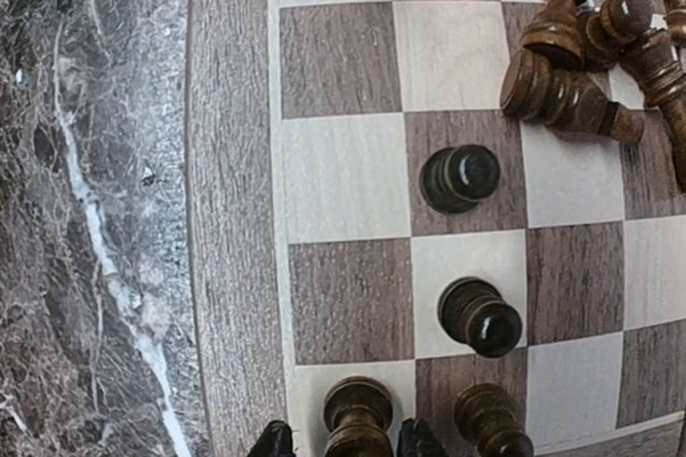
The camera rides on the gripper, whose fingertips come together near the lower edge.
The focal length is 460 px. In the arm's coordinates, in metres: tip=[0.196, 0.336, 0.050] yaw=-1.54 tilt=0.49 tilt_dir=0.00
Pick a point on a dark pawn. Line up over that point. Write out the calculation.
Dark pawn: at (477, 317)
Where the gripper would land: (346, 440)
Gap right in the image ≈ 0.026 m
Gap up in the image ≈ 0.030 m
Image right, in the arm's axes = (cos(yaw), sin(yaw)) = (cos(-1.54), sin(-1.54)) = (0.031, -1.000)
Image up, in the arm's axes = (-sin(yaw), cos(yaw)) = (1.000, 0.031)
Move = gap right × image right + gap up × image up = 0.026 × (0.031, -1.000) + 0.030 × (1.000, 0.031) = (0.031, -0.025) m
Target = tip + move = (0.196, 0.336) + (0.031, -0.025) = (0.227, 0.311) m
Distance to move = √(0.031² + (-0.025)²) = 0.040 m
Already lined up (within 0.02 m)? 0.040 ≥ 0.02, so no
